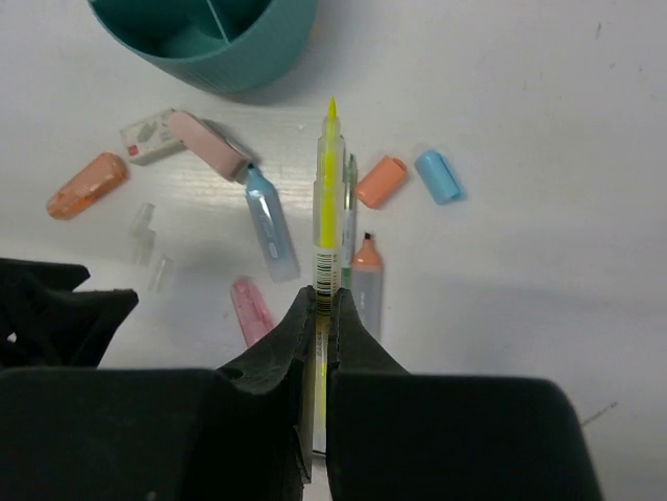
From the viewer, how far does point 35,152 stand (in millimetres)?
384

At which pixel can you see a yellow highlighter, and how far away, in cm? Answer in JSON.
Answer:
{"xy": [329, 188], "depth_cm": 12.6}

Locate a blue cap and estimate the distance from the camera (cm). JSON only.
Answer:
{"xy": [437, 175], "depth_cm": 31.1}

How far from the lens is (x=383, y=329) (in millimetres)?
344

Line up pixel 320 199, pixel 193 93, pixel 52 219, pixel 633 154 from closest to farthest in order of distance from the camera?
1. pixel 320 199
2. pixel 633 154
3. pixel 193 93
4. pixel 52 219

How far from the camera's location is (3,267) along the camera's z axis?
18.6 cm

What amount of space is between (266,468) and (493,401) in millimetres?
39

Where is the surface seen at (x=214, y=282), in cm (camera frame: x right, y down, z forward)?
(-11.5, 3.1, 36.5)

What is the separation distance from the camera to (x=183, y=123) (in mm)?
320

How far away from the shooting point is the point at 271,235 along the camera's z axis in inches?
13.41

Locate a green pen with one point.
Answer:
(350, 209)

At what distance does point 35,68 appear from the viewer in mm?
379

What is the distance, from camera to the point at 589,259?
31.6cm

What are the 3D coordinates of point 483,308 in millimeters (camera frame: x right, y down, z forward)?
(114, 49, 331)

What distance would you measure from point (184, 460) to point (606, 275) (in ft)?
1.171

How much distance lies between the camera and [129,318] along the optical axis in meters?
0.380

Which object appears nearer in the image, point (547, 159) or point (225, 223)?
point (547, 159)

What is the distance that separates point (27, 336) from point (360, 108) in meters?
0.270

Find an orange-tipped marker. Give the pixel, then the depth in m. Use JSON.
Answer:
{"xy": [366, 277], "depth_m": 0.336}

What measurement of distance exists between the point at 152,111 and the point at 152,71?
35 millimetres

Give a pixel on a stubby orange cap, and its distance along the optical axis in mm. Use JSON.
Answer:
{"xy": [380, 180], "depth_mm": 321}

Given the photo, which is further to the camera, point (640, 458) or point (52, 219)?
point (52, 219)
